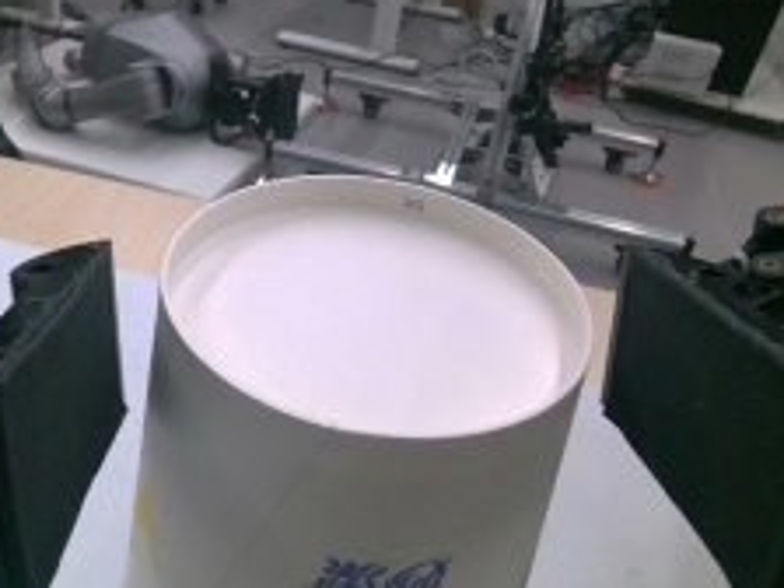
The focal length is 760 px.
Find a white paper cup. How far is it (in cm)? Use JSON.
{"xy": [372, 337], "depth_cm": 9.5}
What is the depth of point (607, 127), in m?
2.283
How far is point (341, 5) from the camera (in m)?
3.040
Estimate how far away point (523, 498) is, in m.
0.076
